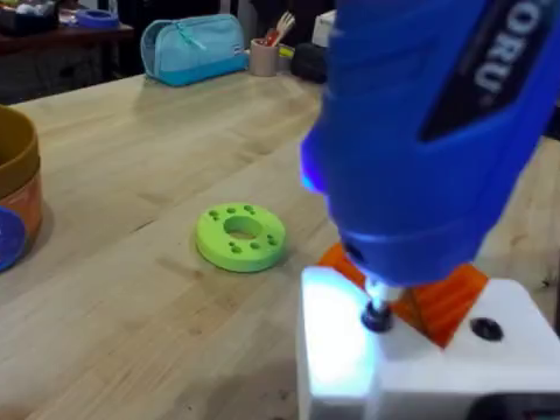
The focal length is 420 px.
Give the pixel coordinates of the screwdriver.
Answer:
[439, 128]

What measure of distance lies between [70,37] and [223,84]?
2.673ft

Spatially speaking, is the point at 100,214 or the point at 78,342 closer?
the point at 78,342

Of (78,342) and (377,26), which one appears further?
(78,342)

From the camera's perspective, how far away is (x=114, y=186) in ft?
1.556

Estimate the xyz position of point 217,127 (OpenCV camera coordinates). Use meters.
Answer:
(-0.093, -0.122, 0.633)

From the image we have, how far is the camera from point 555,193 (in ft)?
2.093

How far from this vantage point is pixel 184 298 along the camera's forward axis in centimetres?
35.9

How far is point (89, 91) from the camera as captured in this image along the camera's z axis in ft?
2.173

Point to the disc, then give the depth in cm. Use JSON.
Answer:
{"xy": [242, 237], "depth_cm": 42.6}

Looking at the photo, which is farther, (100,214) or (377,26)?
(100,214)

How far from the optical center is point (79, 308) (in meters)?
0.334

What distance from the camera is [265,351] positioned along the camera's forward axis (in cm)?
32.9

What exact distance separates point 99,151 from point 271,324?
326mm

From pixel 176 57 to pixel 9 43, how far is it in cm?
75.8

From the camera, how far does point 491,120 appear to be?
2.84 inches

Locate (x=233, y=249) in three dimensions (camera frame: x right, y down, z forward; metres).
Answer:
(-0.043, 0.037, 0.396)

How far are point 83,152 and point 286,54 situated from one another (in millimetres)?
564

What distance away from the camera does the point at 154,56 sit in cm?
71.1
